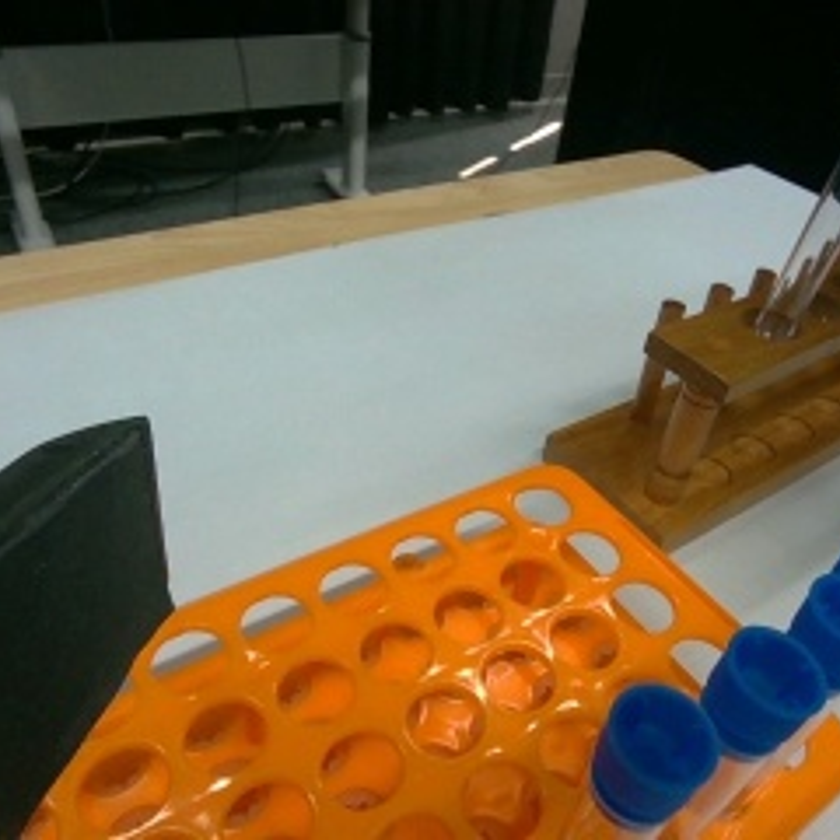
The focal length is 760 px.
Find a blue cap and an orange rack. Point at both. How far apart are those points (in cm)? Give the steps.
Blue cap: at (652, 768), depth ~ 10.8 cm
Orange rack: at (365, 698), depth ~ 18.2 cm
Offset in the image plane ~ 5.2 cm
Depth offset = 18.2 - 10.8 = 7.4 cm
Total distance = sqrt(offset in the image plane**2 + depth offset**2) = sqrt(5.2**2 + 7.4**2) = 9.0 cm
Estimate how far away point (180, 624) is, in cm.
19.2
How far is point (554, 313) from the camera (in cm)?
42.7
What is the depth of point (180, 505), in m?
0.288
